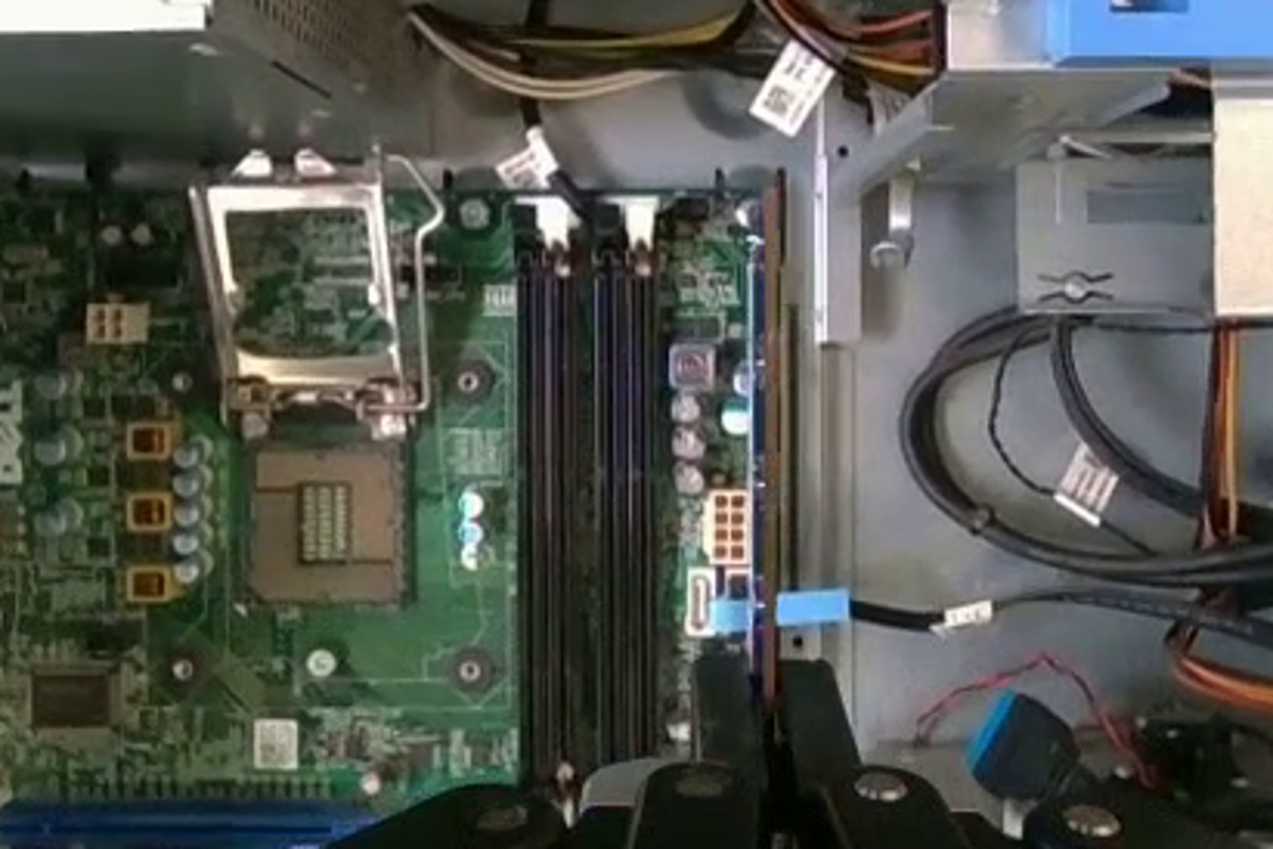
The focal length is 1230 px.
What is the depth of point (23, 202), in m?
0.317
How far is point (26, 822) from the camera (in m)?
0.310
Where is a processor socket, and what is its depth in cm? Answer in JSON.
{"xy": [314, 494], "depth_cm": 31.6}
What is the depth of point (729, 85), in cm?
32.7
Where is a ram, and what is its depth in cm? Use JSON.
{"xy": [769, 460], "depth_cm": 31.3}
